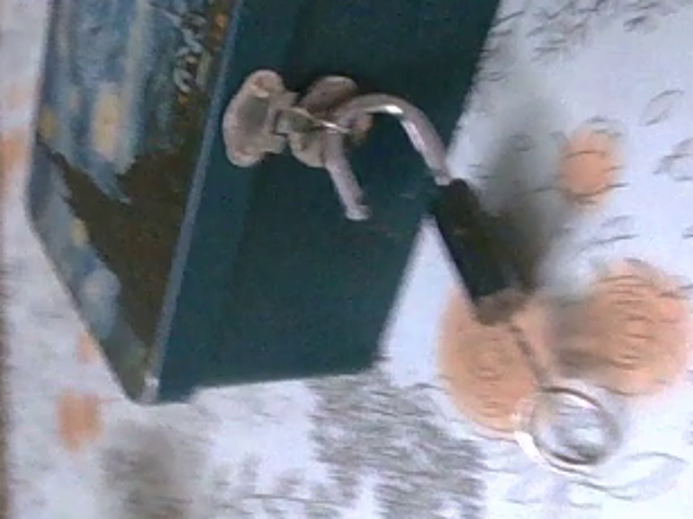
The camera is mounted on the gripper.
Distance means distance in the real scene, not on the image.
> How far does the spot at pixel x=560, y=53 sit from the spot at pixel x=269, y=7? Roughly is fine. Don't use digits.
three inches
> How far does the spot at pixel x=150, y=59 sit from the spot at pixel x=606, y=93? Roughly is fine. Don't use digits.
four inches
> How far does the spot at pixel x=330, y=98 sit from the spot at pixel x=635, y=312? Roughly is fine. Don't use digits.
three inches
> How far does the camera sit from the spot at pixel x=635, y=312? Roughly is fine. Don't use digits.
eight inches
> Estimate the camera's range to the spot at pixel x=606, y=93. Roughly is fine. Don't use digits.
eight inches
